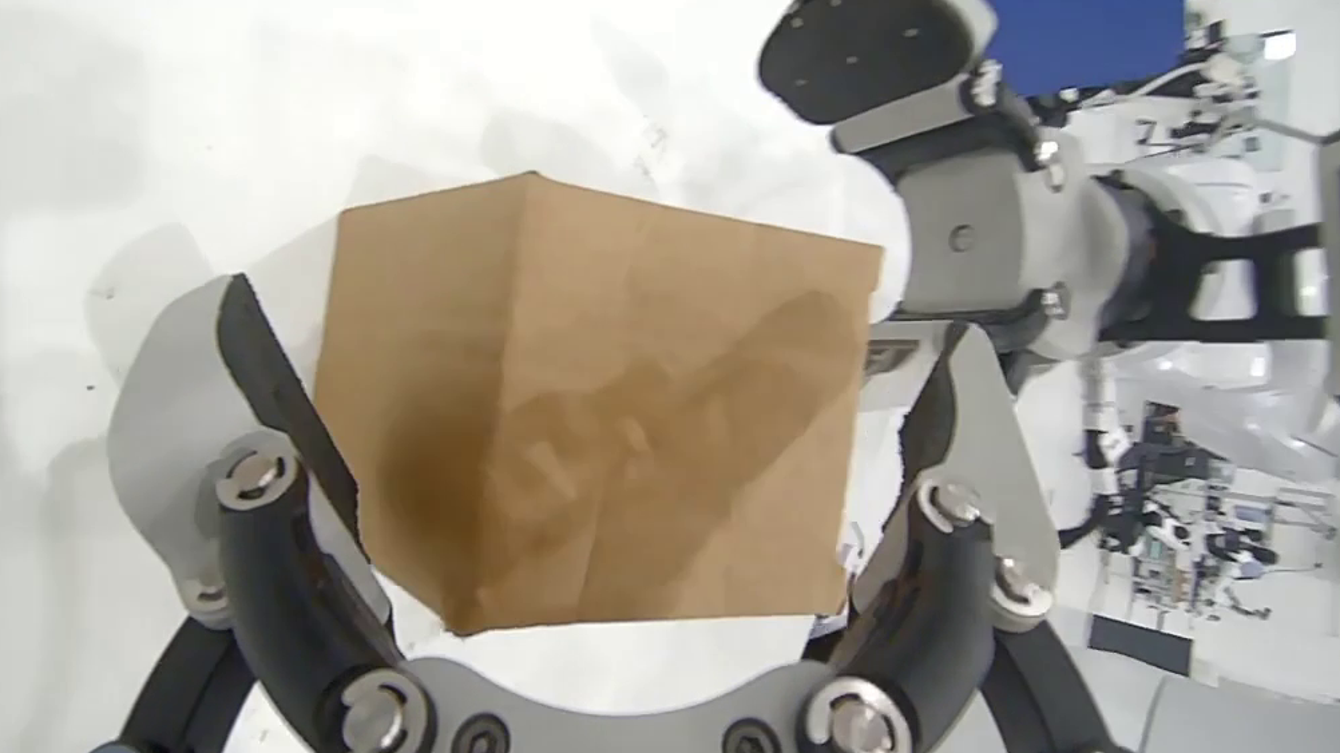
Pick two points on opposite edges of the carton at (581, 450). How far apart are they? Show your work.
Real size ≈ 7.8 cm
Opposite edges: (563, 624), (610, 194)
Apparent size = sqrt((610 - 563)^2 + (624 - 194)^2) = 433 px
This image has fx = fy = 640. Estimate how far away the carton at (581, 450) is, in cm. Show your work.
Distance = focal length * real size / apparent size = 640 * 7.8 / 433 = 11.5 cm
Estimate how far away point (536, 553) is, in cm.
11.2
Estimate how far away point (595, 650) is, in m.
0.243
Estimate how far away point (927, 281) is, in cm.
20.1
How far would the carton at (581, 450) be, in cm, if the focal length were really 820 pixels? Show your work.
Distance = focal length * real size / apparent size = 820 * 7.8 / 433 = 14.8 cm
